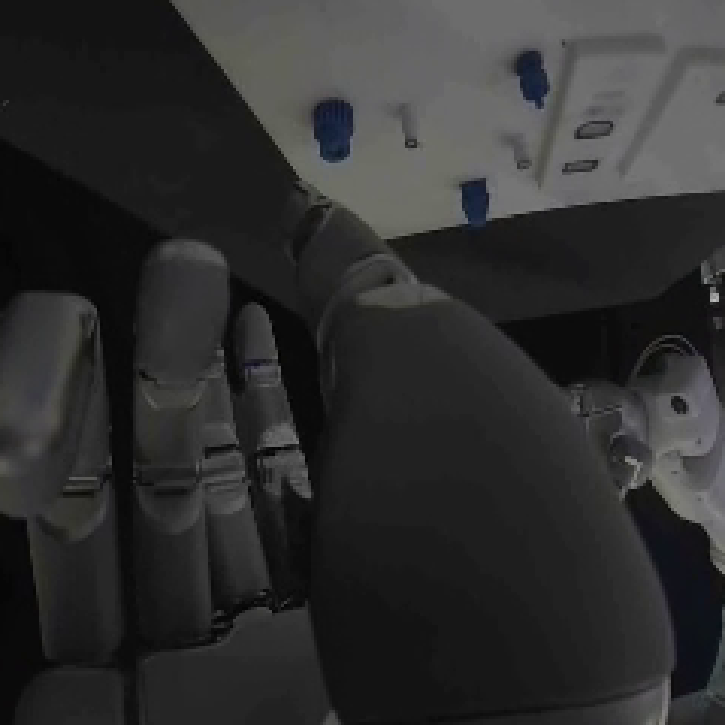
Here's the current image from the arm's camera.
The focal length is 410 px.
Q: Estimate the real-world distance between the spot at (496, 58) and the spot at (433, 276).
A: 28.4 cm
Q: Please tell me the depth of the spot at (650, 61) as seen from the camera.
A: 15.2 cm
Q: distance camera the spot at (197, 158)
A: 21.9 cm
